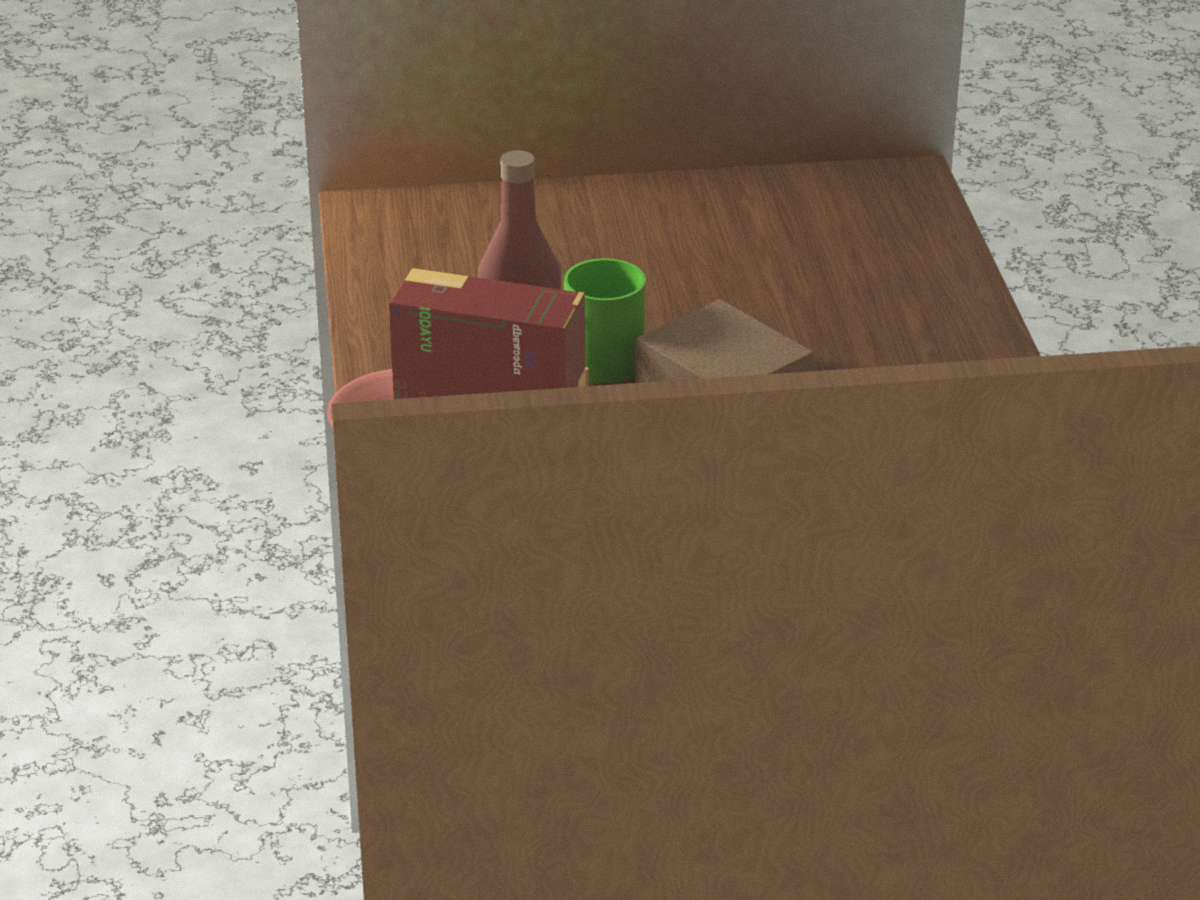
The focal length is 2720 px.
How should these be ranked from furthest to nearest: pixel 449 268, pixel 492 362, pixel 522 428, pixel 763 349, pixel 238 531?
pixel 238 531 → pixel 449 268 → pixel 763 349 → pixel 492 362 → pixel 522 428

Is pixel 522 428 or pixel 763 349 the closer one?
pixel 522 428

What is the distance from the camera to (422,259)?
2872mm

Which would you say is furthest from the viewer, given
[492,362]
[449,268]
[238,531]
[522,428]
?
[238,531]

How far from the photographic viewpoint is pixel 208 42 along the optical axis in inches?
214.55

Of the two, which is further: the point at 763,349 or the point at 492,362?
the point at 763,349

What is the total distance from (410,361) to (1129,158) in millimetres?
2943

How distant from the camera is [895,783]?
199.1cm

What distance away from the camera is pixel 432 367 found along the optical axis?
7.795 feet

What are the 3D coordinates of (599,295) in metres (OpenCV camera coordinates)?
(-0.001, -0.154, 2.705)

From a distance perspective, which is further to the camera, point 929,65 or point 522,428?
point 929,65

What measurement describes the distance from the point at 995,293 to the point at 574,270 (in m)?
0.458

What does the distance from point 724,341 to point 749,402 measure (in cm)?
84.8

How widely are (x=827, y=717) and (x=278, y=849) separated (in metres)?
1.685

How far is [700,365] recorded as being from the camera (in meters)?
2.594

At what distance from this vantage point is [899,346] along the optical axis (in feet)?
8.957

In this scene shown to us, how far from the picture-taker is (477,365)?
2.362m

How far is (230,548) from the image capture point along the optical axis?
13.243 ft

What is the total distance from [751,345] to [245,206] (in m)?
2.426

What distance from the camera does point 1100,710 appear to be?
1976 mm

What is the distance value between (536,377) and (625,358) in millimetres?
323

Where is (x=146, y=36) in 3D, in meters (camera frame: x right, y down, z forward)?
(-0.912, -0.831, 5.472)

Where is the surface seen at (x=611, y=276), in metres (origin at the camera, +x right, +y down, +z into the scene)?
(0.011, -0.172, 2.692)
